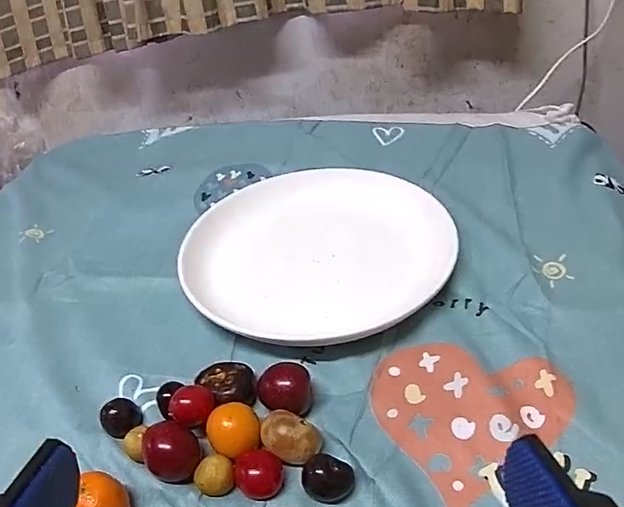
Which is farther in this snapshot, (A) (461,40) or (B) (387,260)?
(A) (461,40)

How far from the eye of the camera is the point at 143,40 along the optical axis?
0.98 meters

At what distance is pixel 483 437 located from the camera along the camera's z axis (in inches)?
12.26

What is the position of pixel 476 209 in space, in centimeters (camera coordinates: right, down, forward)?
(17.1, -4.7, 51.0)

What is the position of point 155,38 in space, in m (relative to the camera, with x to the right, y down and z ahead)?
(-0.338, -0.479, 1.013)

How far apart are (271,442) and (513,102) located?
1100 mm

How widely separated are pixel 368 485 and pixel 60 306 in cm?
35.3

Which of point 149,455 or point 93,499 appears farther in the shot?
point 149,455

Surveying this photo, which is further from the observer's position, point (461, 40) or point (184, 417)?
point (461, 40)

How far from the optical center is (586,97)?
1.08m

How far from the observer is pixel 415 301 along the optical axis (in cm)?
40.1

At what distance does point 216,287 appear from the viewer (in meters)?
0.46

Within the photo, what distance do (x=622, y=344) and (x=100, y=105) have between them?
4.258ft

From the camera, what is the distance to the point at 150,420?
35.7cm

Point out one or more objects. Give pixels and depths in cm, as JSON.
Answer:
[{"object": "empty white plate", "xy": [319, 252], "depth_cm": 49.1}]

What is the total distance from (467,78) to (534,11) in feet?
0.78

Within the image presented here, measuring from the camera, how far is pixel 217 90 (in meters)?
1.21

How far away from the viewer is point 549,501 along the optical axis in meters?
0.09
